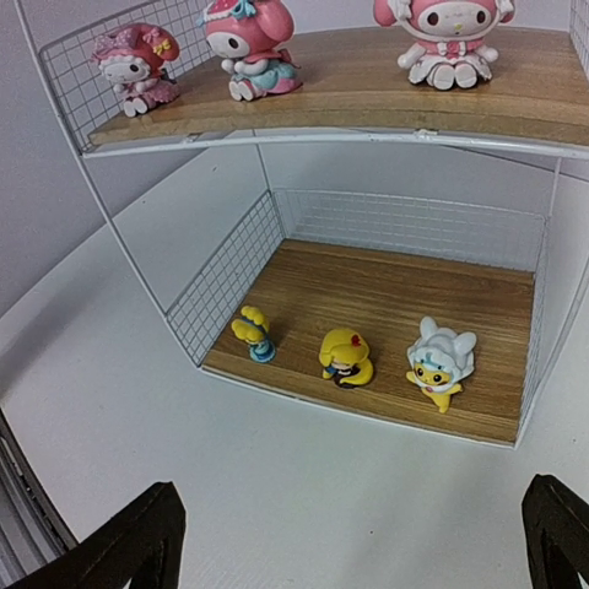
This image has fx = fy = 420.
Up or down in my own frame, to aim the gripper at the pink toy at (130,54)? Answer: up
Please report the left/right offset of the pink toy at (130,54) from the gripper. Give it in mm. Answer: left 124 millimetres
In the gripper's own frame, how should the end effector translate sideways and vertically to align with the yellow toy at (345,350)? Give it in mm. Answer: left 4 millimetres; down 86 millimetres
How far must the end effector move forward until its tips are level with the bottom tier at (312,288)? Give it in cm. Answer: 33.2 centimetres
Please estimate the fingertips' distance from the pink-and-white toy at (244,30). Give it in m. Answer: 0.186 metres
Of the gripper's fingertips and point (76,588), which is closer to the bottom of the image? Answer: point (76,588)
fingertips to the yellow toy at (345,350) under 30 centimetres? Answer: yes
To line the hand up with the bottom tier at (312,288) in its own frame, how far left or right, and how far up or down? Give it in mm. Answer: left 39 millimetres; down 99 millimetres
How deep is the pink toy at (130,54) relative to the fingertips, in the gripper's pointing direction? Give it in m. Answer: 0.170 metres
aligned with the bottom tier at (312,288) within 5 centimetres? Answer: no
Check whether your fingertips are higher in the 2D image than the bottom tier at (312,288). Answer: no
